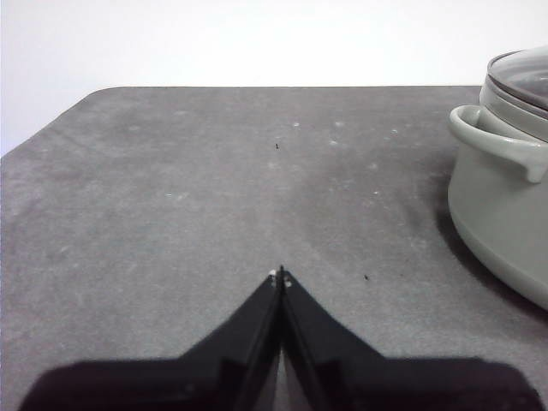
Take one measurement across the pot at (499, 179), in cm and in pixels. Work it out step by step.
Actual span ≈ 17.5 cm
Opposite edges: (497, 57), (497, 276)
Span in the image = 276 - 57 = 219 px
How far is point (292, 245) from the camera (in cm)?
34.1
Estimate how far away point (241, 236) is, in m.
0.35
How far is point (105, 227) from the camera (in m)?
0.36
